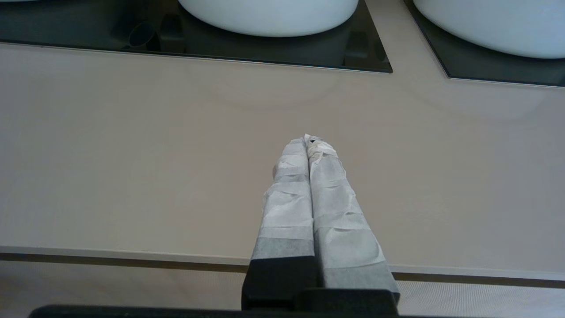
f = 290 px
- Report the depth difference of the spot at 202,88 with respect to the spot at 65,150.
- ~0.070 m
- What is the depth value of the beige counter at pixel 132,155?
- ~0.283 m
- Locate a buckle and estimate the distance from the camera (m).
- I can't spot any buckle.
